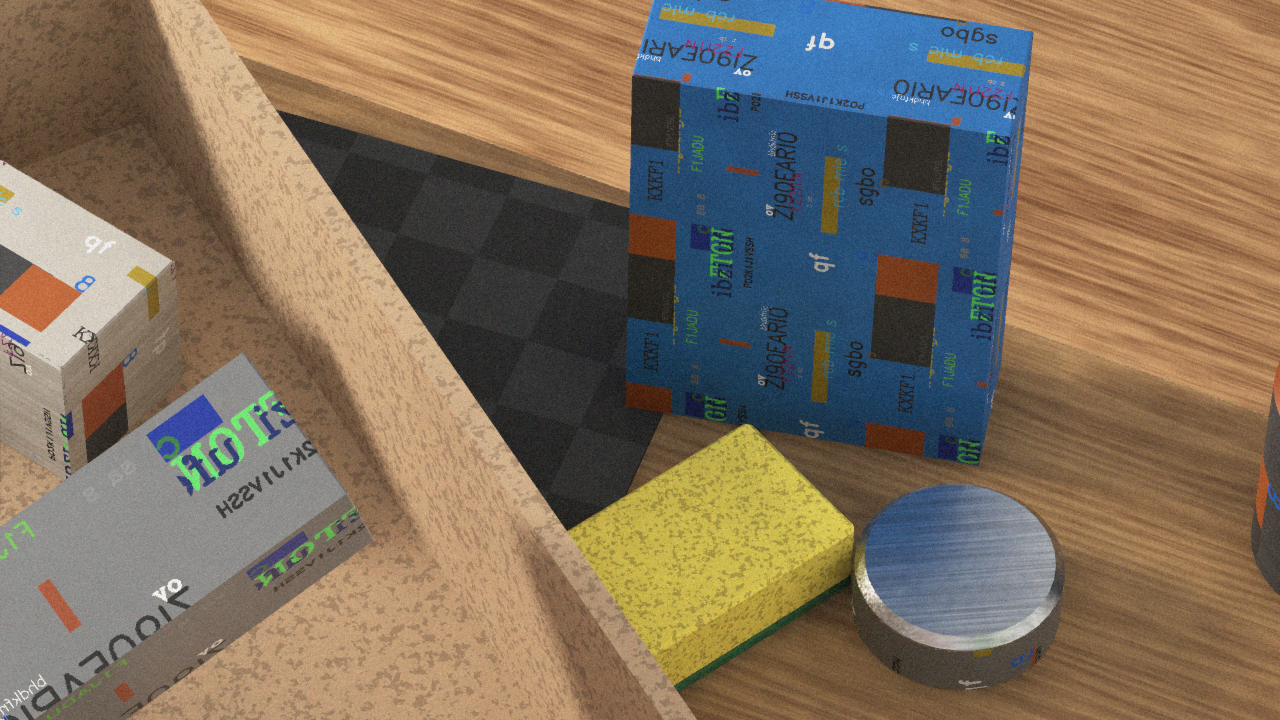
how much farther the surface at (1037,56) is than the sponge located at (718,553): 1.16 m
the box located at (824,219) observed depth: 2.30 m
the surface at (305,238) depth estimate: 2.35 m
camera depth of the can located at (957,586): 2.32 m
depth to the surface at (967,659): 2.31 m
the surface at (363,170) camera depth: 2.50 m
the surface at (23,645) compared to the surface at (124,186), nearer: the surface at (23,645)
